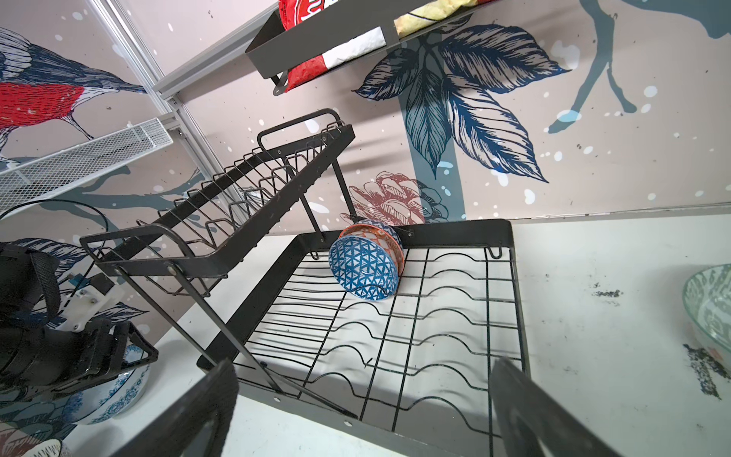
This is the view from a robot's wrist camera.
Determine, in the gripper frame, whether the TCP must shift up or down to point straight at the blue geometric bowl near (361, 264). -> Down.
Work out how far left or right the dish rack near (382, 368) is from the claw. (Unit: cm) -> 2.5 cm to the right.
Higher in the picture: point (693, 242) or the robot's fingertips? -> Point (693, 242).
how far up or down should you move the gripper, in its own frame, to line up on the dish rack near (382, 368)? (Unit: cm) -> 20.4 cm down.
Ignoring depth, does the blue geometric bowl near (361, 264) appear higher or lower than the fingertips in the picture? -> Higher.
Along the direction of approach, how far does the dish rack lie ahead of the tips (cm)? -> 14.6 cm.
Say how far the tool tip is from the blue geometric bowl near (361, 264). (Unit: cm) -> 30.4 cm.
